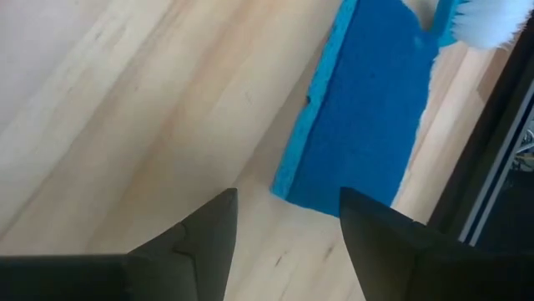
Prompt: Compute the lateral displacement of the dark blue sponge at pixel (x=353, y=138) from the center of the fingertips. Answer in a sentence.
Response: The lateral move that lines the hand up with the dark blue sponge at pixel (x=353, y=138) is 2.9 centimeters to the right.

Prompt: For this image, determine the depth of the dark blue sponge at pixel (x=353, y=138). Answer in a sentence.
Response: The depth of the dark blue sponge at pixel (x=353, y=138) is 12.0 centimeters.

